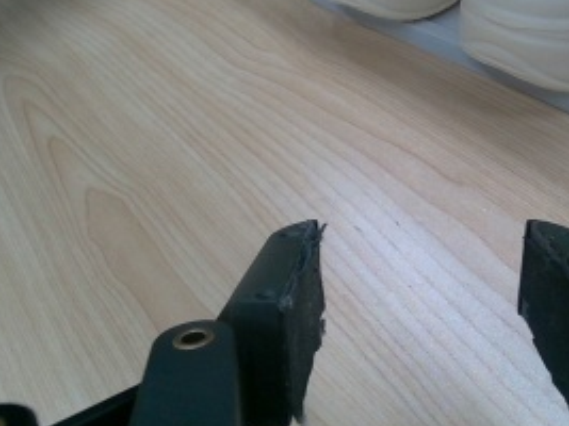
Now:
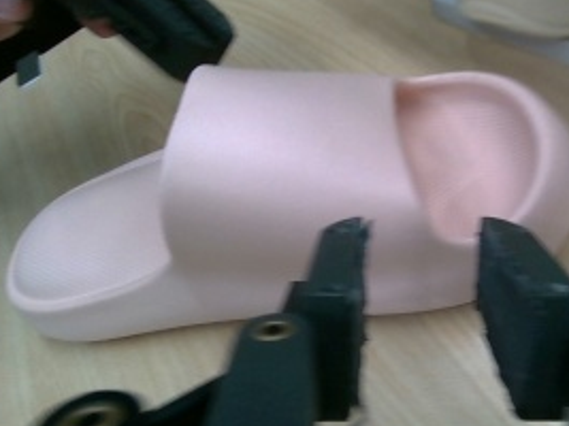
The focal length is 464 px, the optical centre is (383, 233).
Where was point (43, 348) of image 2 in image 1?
out of view
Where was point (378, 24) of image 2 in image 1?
[258, 4]
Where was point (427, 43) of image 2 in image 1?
[299, 23]
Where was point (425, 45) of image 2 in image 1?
[297, 24]
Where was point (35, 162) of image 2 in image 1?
out of view
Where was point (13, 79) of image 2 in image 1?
out of view
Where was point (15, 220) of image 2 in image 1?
out of view
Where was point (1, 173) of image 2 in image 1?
out of view
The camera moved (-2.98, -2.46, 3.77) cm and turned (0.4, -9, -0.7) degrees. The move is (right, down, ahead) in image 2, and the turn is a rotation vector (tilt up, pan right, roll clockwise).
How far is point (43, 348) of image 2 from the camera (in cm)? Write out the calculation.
Match in image 1: out of view, so can't triangulate
Depth ~ 22.1 cm
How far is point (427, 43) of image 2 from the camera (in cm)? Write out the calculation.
Match in image 1: (299, 23)
Lens distortion: small
With the camera's turn undone = (299, 23) rotated by (-0.4, 9, 0.7) degrees = (375, 30)
Parallax in x = 375 - 427 = -52 px
Pixels from centre = 375 - 383 = -8 px
Depth = (focal length * move right - pixels from centre * move ahead) / parallax = (464 * (-2.98) - (-8) * 3.77) / (-52) = (-1382.72 - (-30.16)) / (-52) = -1352.56 / (-52) = 26.0 cm
